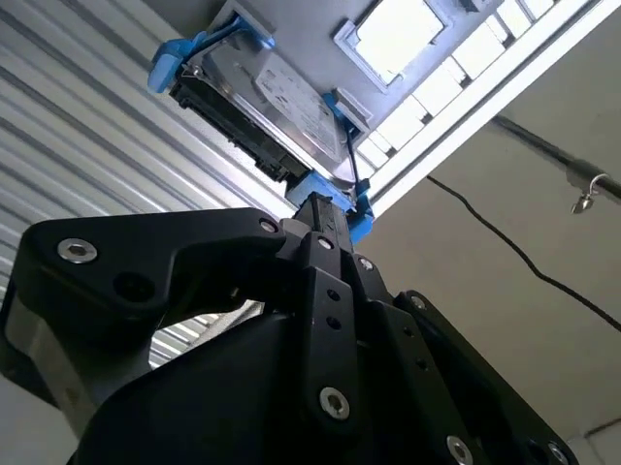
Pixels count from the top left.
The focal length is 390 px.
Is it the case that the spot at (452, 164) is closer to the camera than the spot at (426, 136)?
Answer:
No.
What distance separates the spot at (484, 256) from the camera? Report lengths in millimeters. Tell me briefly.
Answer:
1403 mm or so.
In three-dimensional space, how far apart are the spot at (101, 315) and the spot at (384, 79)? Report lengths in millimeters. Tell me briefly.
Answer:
~271 mm
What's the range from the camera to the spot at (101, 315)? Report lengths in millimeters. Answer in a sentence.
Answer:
The spot at (101, 315) sits about 65 mm away.
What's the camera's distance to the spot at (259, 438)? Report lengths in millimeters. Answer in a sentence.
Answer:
I'd say 62 mm.
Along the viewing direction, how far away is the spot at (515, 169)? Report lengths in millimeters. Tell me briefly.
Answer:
1213 mm or so.
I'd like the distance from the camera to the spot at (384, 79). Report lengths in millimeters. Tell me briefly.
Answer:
Approximately 286 mm.
